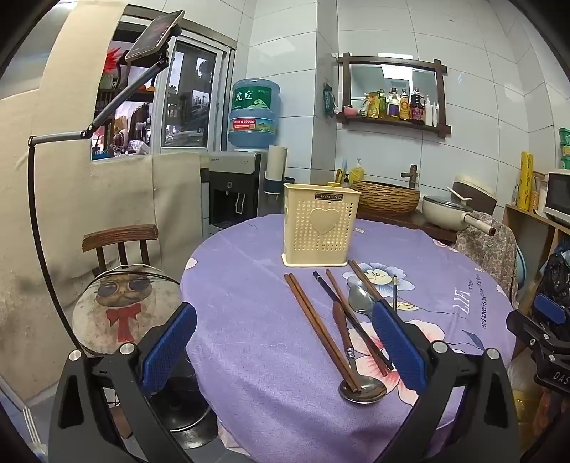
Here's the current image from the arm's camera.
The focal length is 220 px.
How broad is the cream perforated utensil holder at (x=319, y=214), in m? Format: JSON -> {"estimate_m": 0.134}
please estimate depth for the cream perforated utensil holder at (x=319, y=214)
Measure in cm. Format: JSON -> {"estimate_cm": 39.6}
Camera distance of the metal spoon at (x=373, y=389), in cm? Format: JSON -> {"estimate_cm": 16.5}
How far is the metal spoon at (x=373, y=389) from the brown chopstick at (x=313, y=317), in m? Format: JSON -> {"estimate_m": 0.132}
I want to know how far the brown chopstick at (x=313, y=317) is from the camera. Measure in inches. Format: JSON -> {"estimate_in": 11.0}
